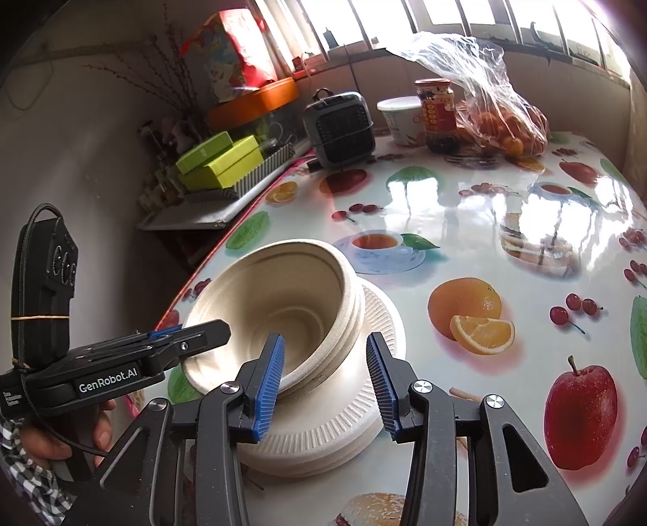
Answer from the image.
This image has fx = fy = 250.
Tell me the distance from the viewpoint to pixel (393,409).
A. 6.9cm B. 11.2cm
A. 6.9cm
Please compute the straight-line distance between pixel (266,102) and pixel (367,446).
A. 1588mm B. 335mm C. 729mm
C. 729mm
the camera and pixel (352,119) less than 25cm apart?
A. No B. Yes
A. No
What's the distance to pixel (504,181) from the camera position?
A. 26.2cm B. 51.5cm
A. 26.2cm
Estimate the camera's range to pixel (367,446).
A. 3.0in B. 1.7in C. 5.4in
C. 5.4in
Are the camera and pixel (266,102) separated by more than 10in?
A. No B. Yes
B. Yes
